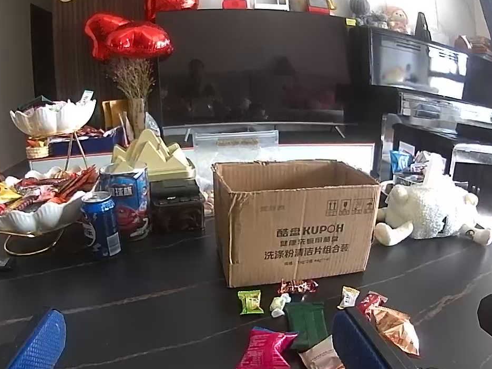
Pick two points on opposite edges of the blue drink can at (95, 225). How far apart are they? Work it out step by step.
Physical size ≈ 5.8 cm
Edges: (83, 227), (116, 222)
Size in the image = √((116 - 83)² + (227 - 222)²) = 33 px
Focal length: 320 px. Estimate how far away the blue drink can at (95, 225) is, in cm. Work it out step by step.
Depth = focal length × physical size / size in the image = 320 × 5.8 / 33 = 56.2 cm
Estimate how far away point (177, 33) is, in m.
1.634
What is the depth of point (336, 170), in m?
0.547
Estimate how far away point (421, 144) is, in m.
1.736
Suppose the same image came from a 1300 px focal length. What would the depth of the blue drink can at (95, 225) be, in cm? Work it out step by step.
Depth = focal length × physical size / size in the image = 1300 × 5.8 / 33 = 228.5 cm
